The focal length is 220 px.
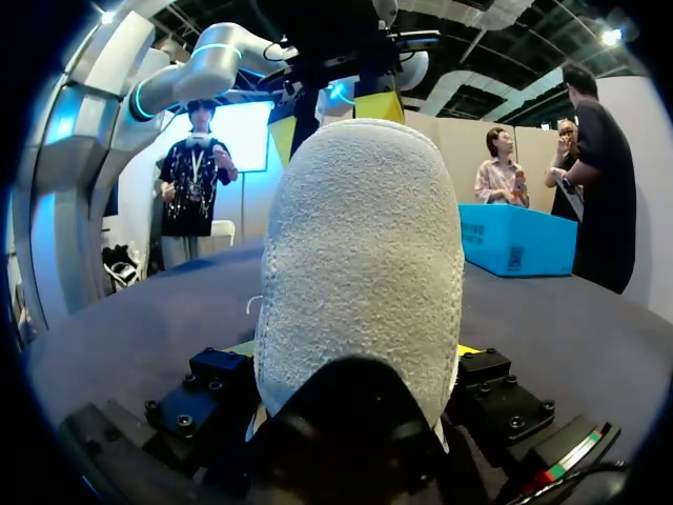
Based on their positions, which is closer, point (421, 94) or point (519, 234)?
point (519, 234)

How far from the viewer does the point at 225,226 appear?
158.8cm

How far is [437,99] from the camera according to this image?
376.6cm

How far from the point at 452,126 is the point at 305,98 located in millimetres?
2160

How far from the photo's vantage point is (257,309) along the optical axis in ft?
0.703

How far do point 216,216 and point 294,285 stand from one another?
201.5 cm

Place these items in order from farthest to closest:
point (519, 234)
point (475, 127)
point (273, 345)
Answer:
point (475, 127) > point (519, 234) > point (273, 345)

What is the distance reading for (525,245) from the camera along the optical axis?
1.143 ft

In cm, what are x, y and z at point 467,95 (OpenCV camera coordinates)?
(257.3, -362.3, 339.5)

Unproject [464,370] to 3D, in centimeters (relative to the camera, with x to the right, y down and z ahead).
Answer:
(4.1, 4.1, 6.6)

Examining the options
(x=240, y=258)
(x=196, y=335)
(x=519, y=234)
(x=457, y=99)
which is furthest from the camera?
(x=457, y=99)

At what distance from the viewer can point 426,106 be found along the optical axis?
4.073 metres

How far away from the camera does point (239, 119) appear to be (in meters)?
1.449

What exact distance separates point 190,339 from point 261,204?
1.733m

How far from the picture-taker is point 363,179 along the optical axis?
0.059 meters

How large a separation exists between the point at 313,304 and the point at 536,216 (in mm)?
494

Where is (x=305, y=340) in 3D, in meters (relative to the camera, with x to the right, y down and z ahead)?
(-0.012, 0.021, 0.053)

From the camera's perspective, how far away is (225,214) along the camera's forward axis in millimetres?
1652

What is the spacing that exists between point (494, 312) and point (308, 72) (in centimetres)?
29.8

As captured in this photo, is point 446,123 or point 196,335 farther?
point 446,123

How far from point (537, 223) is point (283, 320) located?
50.5cm

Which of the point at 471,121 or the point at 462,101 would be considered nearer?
the point at 471,121

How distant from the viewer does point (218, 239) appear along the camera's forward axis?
5.405ft
